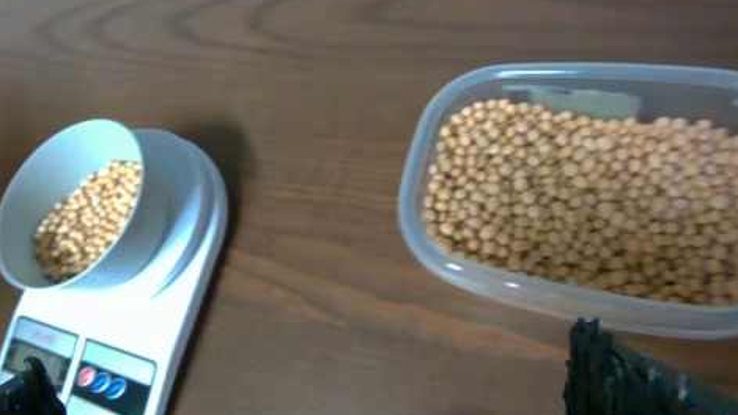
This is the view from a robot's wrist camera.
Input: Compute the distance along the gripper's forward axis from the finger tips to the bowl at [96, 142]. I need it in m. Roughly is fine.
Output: 0.28
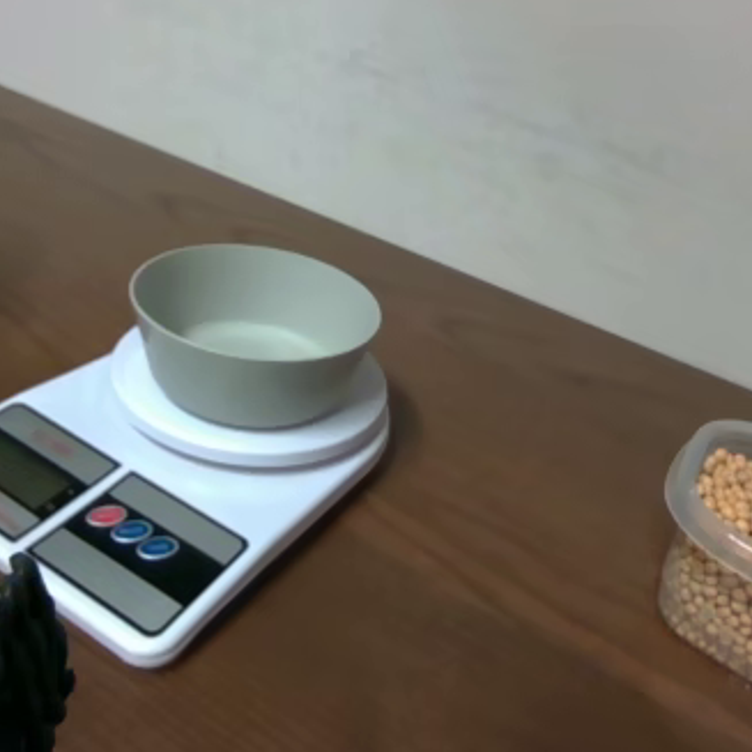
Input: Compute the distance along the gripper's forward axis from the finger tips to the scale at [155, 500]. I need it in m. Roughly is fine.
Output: 0.20
